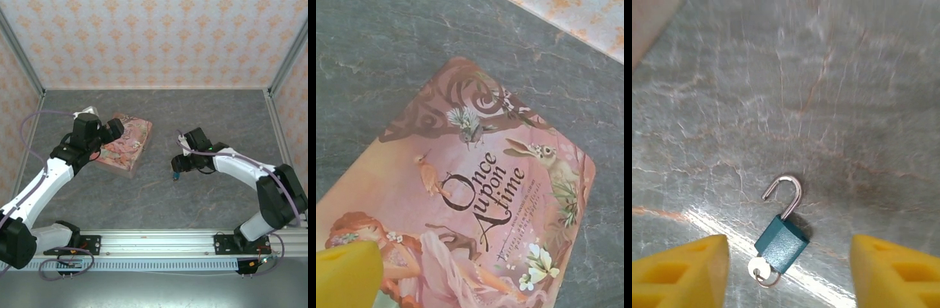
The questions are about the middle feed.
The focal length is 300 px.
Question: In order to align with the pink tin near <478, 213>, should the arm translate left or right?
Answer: I'm going with left.

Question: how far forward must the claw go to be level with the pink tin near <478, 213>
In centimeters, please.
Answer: Approx. 11.1 centimeters.

